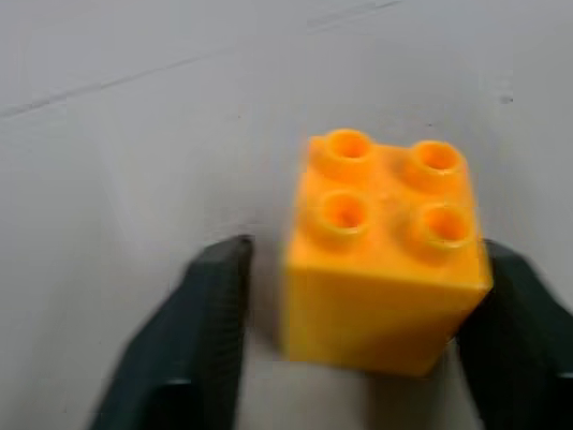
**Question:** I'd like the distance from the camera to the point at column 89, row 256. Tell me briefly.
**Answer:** Roughly 10.4 centimetres.

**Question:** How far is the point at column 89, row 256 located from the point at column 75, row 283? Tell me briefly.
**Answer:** Roughly 0.8 centimetres.

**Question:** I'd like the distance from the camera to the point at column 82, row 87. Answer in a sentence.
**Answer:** It's 14.4 centimetres away.

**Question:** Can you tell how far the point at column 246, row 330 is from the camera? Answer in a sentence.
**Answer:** The point at column 246, row 330 sits about 9.0 centimetres away.

